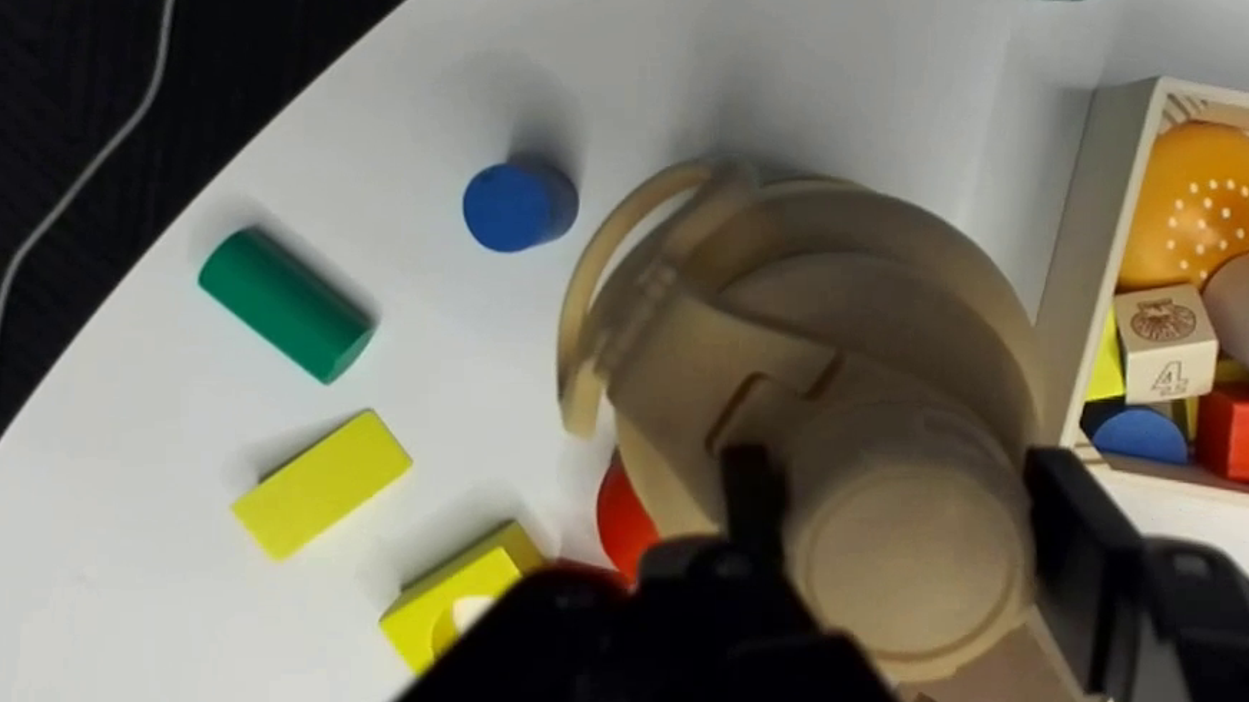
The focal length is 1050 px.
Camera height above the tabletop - 0.406 metres
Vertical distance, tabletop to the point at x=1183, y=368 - 0.040 metres
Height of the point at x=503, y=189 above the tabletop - 0.062 metres
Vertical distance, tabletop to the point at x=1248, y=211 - 0.020 metres
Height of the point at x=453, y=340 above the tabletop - 0.000 metres
